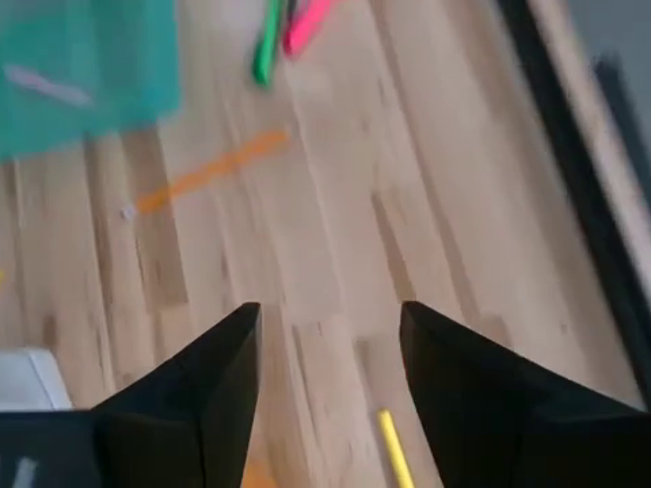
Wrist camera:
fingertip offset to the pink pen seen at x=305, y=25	0.0 centimeters to the left, 10.3 centimeters up, 35.3 centimeters forward
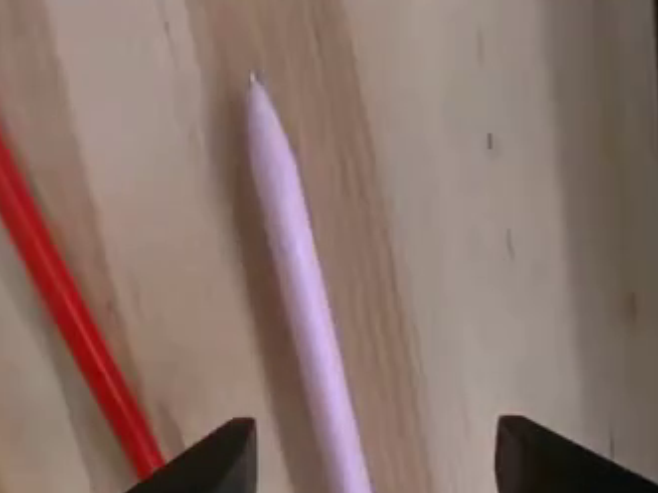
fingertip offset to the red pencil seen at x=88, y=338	6.0 centimeters to the left, 0.7 centimeters up, 2.9 centimeters forward
